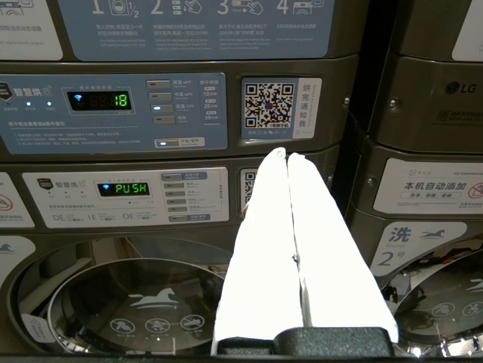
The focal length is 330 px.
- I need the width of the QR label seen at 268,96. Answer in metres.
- Just about 0.061m.
